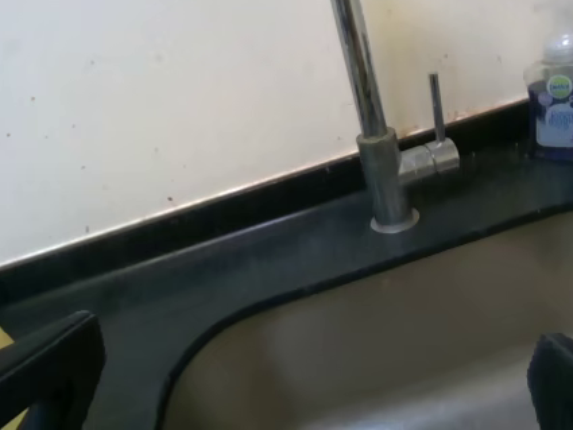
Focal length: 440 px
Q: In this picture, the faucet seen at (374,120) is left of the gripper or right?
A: right
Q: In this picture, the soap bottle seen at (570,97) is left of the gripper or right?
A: right
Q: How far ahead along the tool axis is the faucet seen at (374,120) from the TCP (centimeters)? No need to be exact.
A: 29 centimeters
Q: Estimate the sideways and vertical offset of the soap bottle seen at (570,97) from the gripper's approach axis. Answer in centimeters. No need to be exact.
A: 23 centimeters to the right, 4 centimeters down
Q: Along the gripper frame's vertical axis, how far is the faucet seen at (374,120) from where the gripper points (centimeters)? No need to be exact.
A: 5 centimeters down
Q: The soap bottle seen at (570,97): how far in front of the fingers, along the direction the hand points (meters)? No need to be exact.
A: 0.34 meters
